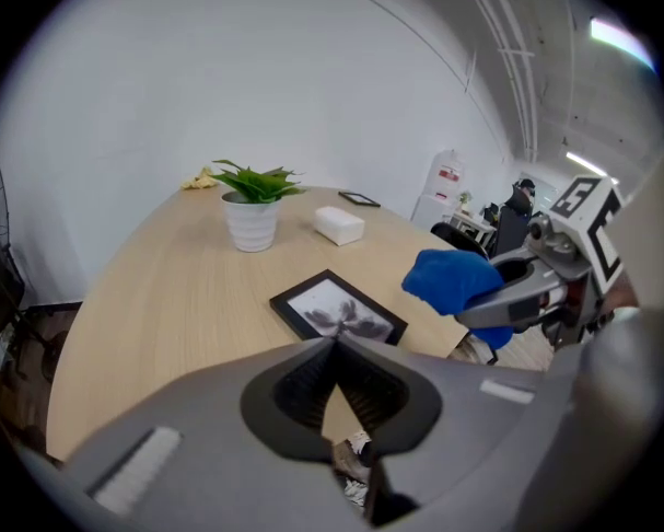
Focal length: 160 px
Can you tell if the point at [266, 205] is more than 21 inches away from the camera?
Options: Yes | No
No
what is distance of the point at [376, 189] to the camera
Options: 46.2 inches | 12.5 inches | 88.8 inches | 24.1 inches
46.2 inches
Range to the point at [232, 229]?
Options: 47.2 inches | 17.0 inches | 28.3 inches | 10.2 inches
10.2 inches
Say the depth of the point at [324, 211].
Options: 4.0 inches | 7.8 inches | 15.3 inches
15.3 inches
